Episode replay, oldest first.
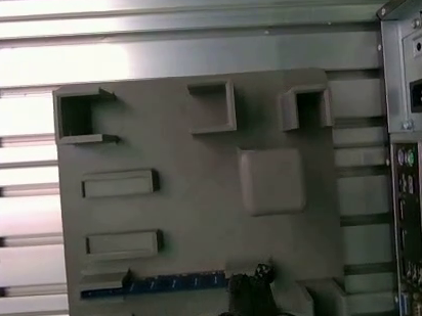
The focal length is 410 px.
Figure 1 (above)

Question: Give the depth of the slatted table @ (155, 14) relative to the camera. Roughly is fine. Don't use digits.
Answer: Thirty-two centimetres

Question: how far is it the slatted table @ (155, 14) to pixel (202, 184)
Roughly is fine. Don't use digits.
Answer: Fourteen centimetres

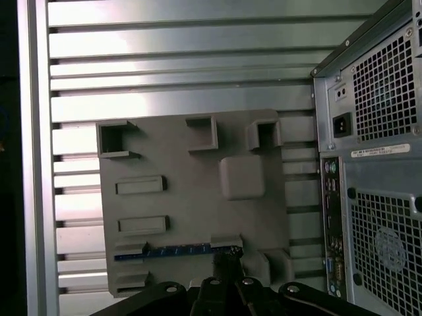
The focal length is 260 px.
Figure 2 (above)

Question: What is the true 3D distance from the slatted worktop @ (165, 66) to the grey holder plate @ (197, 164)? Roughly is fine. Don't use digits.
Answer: Thirteen centimetres

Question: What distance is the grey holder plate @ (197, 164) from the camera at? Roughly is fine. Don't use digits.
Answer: Thirty-one centimetres

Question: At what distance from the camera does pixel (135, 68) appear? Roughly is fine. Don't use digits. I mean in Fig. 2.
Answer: Thirty-two centimetres

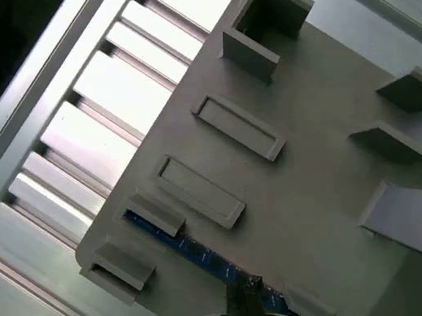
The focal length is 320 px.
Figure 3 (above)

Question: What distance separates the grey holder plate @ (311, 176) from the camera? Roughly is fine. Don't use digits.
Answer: Twenty centimetres

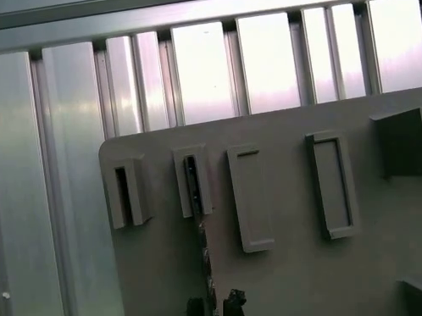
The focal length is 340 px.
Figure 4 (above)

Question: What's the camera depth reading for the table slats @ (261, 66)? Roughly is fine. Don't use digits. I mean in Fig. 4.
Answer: Twenty centimetres

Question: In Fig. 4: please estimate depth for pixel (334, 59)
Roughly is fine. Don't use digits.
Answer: Twenty-one centimetres

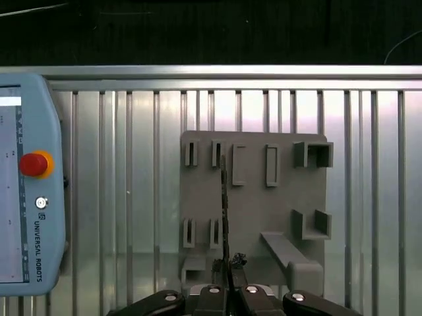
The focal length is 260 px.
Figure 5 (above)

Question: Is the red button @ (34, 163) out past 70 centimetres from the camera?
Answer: No

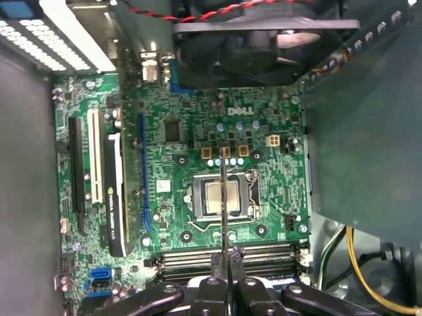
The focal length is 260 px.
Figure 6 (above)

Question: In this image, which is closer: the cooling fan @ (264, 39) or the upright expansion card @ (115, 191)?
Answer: The cooling fan

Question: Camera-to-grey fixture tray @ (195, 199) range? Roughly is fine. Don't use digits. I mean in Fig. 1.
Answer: Thirty-two centimetres

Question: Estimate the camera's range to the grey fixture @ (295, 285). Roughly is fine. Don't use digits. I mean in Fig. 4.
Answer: Nineteen centimetres

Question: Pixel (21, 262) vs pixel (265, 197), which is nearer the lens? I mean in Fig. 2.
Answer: Pixel (265, 197)

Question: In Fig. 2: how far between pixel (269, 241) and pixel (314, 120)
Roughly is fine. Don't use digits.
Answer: Sixteen centimetres

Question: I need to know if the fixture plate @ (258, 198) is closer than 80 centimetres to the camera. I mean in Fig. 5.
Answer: Yes

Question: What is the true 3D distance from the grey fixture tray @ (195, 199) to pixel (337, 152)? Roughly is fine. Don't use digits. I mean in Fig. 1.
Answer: Twelve centimetres

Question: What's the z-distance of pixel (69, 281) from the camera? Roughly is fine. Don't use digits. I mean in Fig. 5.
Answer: Thirty-eight centimetres

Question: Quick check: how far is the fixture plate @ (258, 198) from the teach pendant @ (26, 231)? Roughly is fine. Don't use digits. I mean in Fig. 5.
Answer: Thirty-one centimetres

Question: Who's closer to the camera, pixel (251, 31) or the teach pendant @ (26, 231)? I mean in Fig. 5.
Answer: The teach pendant @ (26, 231)

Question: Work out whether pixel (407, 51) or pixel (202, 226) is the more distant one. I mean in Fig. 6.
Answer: Pixel (202, 226)

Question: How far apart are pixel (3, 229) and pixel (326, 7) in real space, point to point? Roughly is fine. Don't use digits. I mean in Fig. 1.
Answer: Thirty-two centimetres

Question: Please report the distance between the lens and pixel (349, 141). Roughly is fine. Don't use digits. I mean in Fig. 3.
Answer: Twenty centimetres

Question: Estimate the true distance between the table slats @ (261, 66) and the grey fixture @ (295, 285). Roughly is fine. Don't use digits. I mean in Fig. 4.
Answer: Thirteen centimetres

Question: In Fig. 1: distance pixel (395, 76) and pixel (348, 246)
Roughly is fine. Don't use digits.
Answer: Fourteen centimetres

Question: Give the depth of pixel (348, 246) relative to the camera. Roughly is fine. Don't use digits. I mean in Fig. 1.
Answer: Thirty-three centimetres

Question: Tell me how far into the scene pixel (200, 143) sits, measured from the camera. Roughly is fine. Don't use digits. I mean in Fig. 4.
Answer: Nineteen centimetres

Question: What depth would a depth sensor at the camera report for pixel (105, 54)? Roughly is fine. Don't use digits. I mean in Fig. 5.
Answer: One hundred sixteen centimetres

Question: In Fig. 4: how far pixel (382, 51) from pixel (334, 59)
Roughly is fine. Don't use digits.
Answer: Three centimetres

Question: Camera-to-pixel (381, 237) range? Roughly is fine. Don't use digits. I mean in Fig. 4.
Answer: Twenty centimetres

